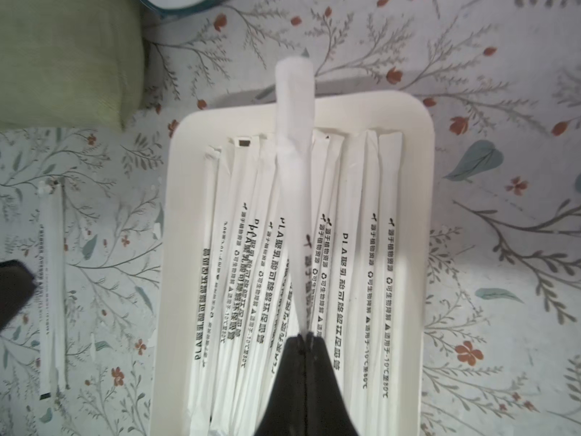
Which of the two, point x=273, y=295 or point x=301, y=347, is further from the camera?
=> point x=273, y=295
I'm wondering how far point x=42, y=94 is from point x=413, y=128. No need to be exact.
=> about 0.28 m
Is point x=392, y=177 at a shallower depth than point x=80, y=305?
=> yep
